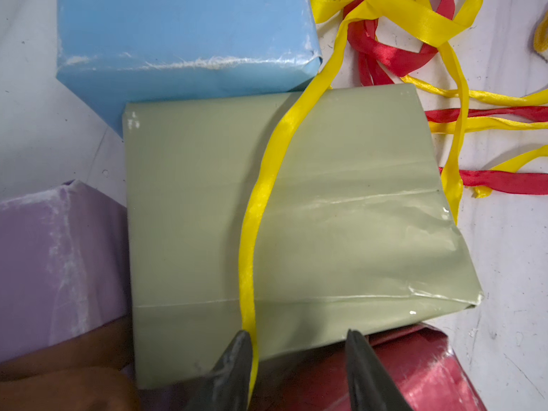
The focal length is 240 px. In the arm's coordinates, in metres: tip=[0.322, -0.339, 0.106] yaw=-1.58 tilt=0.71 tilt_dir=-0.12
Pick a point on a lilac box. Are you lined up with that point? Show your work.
Lilac box: pixel (47, 241)
Going straight down, the gripper lands at: (299, 332)
Offset right in the picture ≈ -0.104 m
Offset up in the picture ≈ 0.038 m
Picture right, in the arm's axes = (cos(yaw), sin(yaw)) = (cos(-1.58), sin(-1.58)) = (-0.009, -1.000)
Picture up, in the arm's axes = (-sin(yaw), cos(yaw)) = (1.000, -0.009)
Move = offset right * picture right + offset up * picture up = -0.104 * (-0.009, -1.000) + 0.038 * (1.000, -0.009) = (0.039, 0.104) m
Goal = tip + move = (0.322, -0.339) + (0.039, 0.104) = (0.361, -0.235) m
Distance to move = sqrt(0.039^2 + 0.104^2) = 0.111 m
Lined up (within 0.02 m)? 0.111 >= 0.02, so no
